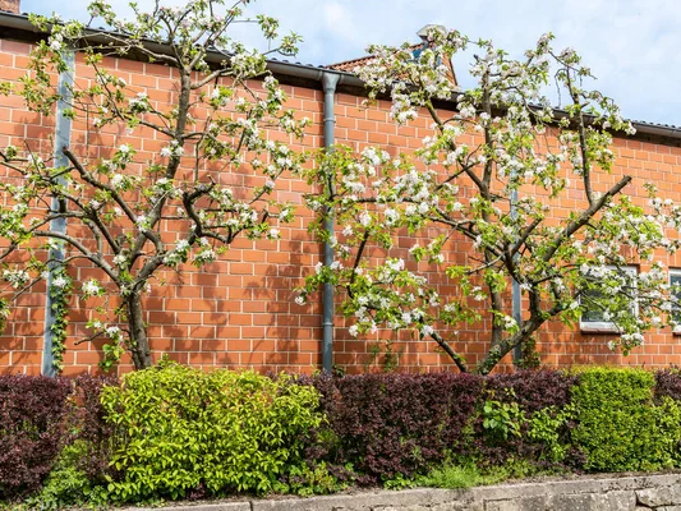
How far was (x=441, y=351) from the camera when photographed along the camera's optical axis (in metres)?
8.22

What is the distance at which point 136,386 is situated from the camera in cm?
549

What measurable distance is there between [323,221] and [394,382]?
2.19 m

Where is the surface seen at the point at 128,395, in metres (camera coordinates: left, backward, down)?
(1.65, -5.42, 1.09)

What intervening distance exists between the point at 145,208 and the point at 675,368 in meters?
6.25

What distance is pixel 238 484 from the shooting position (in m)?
5.49

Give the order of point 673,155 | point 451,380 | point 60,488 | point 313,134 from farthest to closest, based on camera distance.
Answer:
1. point 673,155
2. point 313,134
3. point 451,380
4. point 60,488

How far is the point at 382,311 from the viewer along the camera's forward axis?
688 centimetres

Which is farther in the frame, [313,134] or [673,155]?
[673,155]

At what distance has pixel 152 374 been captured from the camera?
18.5 feet

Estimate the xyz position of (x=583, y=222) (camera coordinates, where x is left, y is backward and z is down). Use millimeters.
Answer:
(-2551, -7247, -343)

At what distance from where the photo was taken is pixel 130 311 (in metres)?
6.45

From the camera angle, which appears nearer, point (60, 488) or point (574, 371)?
point (60, 488)

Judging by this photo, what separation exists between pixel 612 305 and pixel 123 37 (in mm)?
5846

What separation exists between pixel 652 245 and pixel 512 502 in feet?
12.1

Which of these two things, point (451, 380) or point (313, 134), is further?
point (313, 134)

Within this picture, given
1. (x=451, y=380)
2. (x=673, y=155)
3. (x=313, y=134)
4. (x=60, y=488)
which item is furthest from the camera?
(x=673, y=155)

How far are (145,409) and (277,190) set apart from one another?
3.06 m

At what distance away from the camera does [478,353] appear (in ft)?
27.8

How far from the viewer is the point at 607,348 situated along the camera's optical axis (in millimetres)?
9348

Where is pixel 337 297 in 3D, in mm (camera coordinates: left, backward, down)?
(29, -7767, 466)

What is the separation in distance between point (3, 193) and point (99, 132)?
1.09m

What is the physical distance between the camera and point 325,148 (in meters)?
7.46
